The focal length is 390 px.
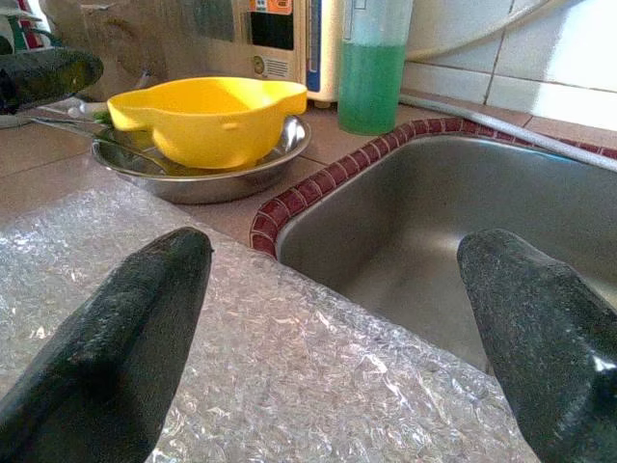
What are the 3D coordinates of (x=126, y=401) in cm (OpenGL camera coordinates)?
(-2.8, -2.8, -6.1)

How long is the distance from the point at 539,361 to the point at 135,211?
21.9 cm

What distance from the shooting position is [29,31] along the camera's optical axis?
37.1 cm

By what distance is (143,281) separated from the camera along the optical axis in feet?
0.23

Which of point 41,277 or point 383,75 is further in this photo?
point 383,75

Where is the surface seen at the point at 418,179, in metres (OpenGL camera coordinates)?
(0.123, 0.051, -0.427)

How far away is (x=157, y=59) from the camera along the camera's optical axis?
41.1cm

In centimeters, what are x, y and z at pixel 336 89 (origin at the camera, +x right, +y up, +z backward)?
(3.0, 13.8, -39.3)

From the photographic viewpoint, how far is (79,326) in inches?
2.38

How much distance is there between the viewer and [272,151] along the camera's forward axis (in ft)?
1.02

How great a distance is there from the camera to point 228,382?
133 millimetres

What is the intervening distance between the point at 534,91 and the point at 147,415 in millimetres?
502

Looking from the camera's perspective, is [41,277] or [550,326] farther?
[41,277]

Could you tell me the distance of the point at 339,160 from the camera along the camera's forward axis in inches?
13.29

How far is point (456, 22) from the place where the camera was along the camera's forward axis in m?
0.45

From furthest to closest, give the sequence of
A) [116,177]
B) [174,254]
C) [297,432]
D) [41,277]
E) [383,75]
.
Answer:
[383,75], [116,177], [41,277], [297,432], [174,254]

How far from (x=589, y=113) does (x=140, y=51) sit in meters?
0.48

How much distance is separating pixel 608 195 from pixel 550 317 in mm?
382

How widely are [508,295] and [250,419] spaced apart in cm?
8.8

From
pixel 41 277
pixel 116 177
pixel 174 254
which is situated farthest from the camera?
pixel 116 177

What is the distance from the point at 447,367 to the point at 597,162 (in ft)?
1.07

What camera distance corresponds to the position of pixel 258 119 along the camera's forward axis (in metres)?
0.27

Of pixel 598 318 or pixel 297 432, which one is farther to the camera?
pixel 297 432
